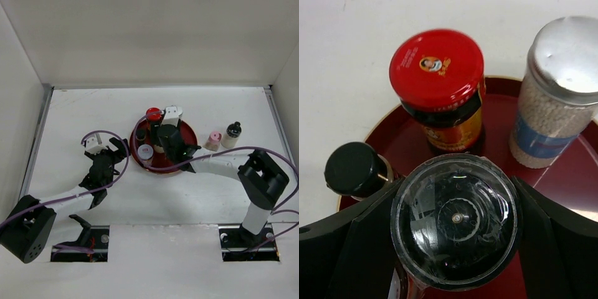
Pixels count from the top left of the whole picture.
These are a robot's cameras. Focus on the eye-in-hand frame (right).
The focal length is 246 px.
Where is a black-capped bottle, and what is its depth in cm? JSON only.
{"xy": [355, 168], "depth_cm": 17.6}
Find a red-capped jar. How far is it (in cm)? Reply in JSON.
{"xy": [437, 68], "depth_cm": 16.6}
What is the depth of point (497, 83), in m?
0.298
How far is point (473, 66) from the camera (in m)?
0.165
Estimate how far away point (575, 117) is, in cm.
16.1
